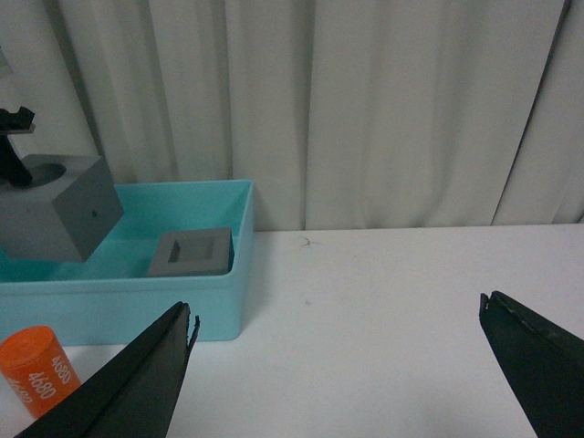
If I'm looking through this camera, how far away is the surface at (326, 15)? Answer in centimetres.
43.1 centimetres

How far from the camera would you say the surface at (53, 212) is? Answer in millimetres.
349 millimetres

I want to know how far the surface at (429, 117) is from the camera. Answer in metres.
0.518 metres

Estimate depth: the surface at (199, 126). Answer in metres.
0.517 metres

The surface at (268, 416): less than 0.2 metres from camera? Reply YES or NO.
NO

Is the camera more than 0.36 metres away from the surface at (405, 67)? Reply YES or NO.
YES

